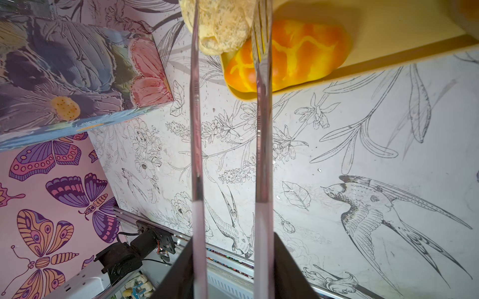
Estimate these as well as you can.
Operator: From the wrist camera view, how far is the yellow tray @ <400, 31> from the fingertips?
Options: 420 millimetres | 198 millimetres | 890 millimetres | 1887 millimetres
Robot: 198 millimetres
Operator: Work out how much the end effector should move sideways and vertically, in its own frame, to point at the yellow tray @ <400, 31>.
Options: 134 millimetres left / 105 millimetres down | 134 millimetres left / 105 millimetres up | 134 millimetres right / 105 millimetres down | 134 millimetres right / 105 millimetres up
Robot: 134 millimetres right / 105 millimetres up
